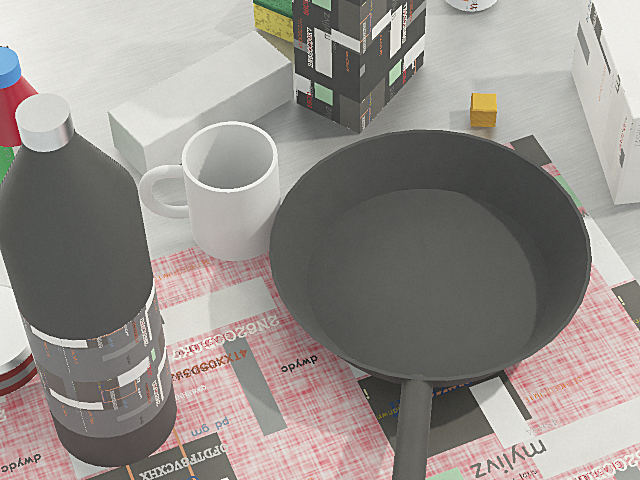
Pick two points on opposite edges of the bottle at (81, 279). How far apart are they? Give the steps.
Actual size ≈ 8.6 cm
Endpoints: (13, 292), (151, 267)
Size in the image = √((151 − 13)² + (292 − 267)²) = 140 px
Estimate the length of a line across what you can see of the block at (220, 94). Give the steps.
Actual size ≈ 16.1 cm
Endpoints: (119, 151), (287, 58)
Size in the image = √((287 − 119)² + (151 − 58)²) = 192 px
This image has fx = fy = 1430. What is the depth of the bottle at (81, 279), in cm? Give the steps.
Depth = focal length × actual size ÷ size in the image = 1430 × 8.6 ÷ 140 = 87.8 cm
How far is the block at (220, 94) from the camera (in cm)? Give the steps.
Depth = focal length × actual size ÷ size in the image = 1430 × 16.1 ÷ 192 = 119.9 cm
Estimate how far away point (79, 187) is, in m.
0.812
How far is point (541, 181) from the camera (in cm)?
111.3
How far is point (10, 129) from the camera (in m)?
1.059
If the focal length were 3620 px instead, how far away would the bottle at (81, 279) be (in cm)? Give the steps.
Depth = focal length × actual size ÷ size in the image = 3620 × 8.6 ÷ 140 = 222.4 cm
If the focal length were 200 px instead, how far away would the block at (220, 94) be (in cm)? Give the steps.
Depth = focal length × actual size ÷ size in the image = 200 × 16.1 ÷ 192 = 16.8 cm
